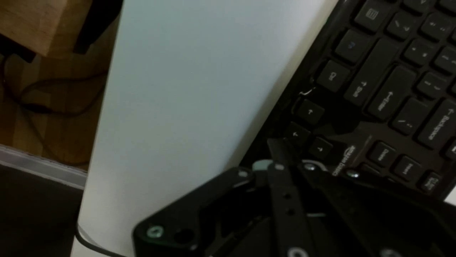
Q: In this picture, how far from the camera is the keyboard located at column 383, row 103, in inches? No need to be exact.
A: The keyboard located at column 383, row 103 sits about 7 inches away.
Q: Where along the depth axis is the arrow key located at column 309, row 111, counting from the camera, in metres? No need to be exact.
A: Depth: 0.19 metres.
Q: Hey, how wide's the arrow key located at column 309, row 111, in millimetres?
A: I'd estimate 17 millimetres.
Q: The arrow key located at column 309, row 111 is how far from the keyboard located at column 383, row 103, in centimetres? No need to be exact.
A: Roughly 5 centimetres.
